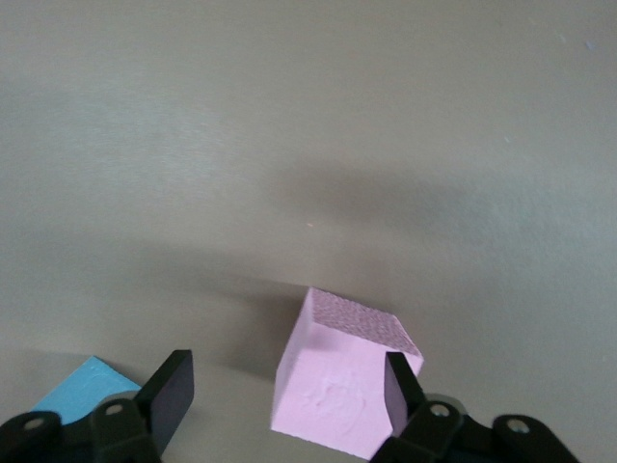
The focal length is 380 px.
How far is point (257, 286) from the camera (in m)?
0.241
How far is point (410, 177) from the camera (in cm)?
23.1
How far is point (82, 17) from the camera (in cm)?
21.2
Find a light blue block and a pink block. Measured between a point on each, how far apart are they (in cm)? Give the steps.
Light blue block: pixel (94, 380), depth ≈ 23.0 cm
Pink block: pixel (329, 388), depth ≈ 18.8 cm
Difference in the image plane ≈ 14.4 cm
Depth difference = 23.0 − 18.8 = 4.2 cm
Straight-line distance = √(difference in the image plane² + depth difference²) = √(14.4² + 4.2²) = 15.0 cm
